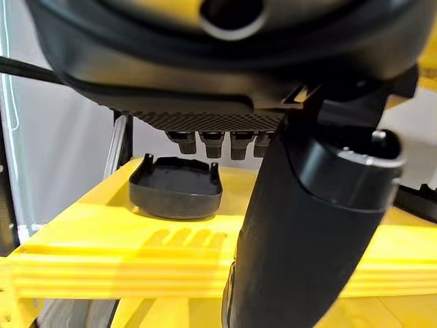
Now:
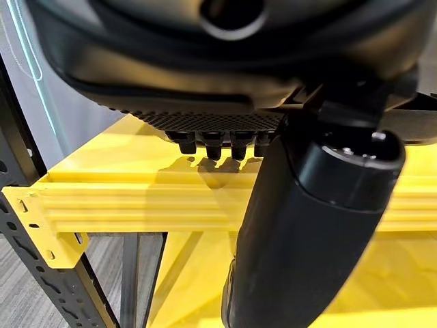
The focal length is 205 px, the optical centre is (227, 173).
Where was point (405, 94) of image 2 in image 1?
on the gripper
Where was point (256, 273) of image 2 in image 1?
on the gripper
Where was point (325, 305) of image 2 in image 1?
on the gripper
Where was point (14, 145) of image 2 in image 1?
out of view
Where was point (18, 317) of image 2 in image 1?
out of view
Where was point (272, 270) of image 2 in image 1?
on the gripper
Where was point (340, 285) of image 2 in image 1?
on the gripper
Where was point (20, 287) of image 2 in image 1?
out of view
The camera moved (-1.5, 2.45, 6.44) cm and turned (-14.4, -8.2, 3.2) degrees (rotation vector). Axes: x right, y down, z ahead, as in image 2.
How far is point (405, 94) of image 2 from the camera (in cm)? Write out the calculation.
Same point in image 1: it moves with the camera, so can't triangulate
Estimated depth ≈ 5.2 cm
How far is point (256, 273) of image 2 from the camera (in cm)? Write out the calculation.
Same point in image 1: it moves with the camera, so can't triangulate
Estimated depth ≈ 6.8 cm
